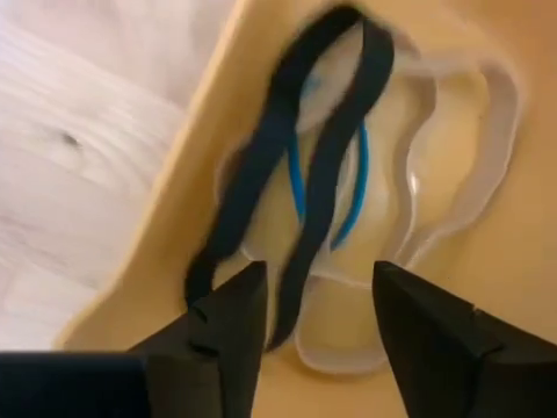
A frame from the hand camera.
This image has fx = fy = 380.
### Relative to my fingertips, how far to the side is the yellow bin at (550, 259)?
Right: 86 millimeters

### Estimate how far from the lens the yellow bin is.
134 millimeters

